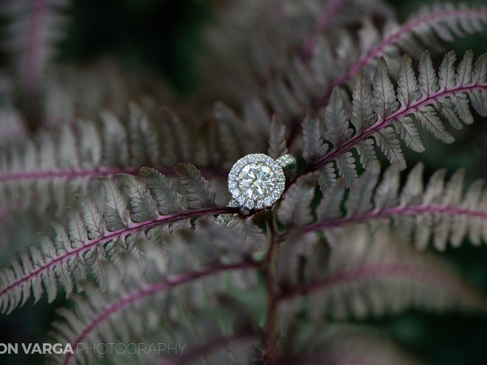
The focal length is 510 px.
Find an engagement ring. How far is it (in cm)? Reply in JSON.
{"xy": [256, 183], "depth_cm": 9.1}
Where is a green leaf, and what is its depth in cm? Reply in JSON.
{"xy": [276, 138], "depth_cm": 9.4}
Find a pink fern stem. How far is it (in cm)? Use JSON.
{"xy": [65, 175], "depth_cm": 10.9}
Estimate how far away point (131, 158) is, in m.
0.11
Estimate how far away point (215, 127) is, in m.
0.11
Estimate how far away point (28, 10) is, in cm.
14.6
